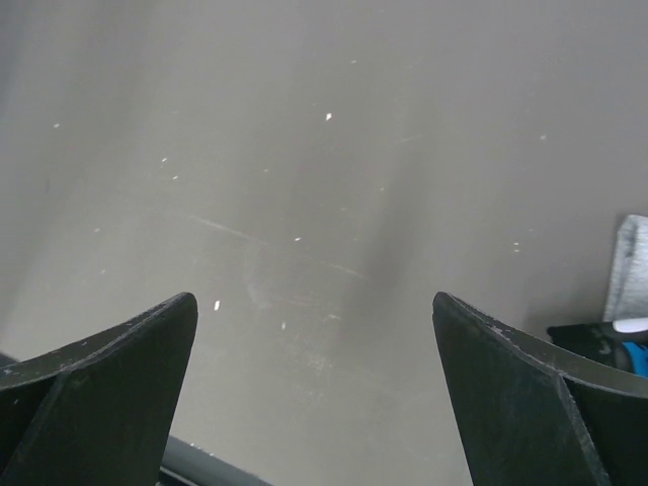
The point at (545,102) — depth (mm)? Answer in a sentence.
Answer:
Along the camera's viewing axis, the point at (545,102) is 301mm out.
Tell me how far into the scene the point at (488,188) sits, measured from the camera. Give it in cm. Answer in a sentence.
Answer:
The point at (488,188) lies at roughly 30.3cm from the camera.
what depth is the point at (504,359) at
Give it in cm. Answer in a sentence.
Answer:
From the lens, the point at (504,359) is about 9.3cm away.
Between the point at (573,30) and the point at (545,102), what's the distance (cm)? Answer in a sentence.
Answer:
Measured in 3D, the distance from the point at (573,30) to the point at (545,102) is 6.0cm.
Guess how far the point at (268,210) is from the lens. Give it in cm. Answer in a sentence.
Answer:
The point at (268,210) appears at a camera distance of 33.8cm.
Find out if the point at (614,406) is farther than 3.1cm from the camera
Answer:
Yes.
